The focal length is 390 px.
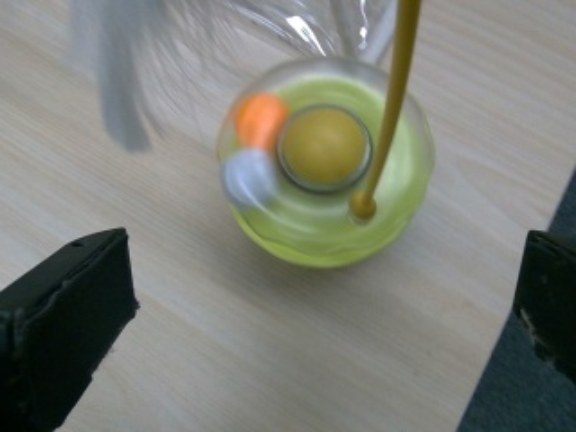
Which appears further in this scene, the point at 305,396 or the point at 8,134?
the point at 8,134

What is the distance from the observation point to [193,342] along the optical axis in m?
0.188

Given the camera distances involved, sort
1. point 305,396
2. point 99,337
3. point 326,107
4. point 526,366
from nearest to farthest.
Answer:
point 99,337 < point 326,107 < point 305,396 < point 526,366

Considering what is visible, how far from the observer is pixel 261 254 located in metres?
0.198

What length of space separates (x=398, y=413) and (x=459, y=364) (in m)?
0.038

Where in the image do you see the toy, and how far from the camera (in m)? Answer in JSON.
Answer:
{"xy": [326, 170], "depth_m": 0.149}

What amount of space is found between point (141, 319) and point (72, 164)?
9.1 centimetres

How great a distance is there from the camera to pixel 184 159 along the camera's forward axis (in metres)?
0.209

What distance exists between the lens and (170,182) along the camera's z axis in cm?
20.6

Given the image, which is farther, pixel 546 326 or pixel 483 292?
pixel 483 292

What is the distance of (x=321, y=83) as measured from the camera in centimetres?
16.3

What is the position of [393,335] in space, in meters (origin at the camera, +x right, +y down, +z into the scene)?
(0.051, 0.058, 0.191)

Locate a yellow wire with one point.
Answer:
[389, 99]

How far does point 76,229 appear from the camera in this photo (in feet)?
0.655

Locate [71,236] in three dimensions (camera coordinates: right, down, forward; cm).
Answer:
(-11.1, 1.0, 19.9)

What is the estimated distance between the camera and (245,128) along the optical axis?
0.158 metres

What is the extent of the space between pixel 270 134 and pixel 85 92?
12.7 centimetres

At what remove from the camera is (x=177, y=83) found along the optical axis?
219mm

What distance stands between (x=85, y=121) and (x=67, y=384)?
0.594ft
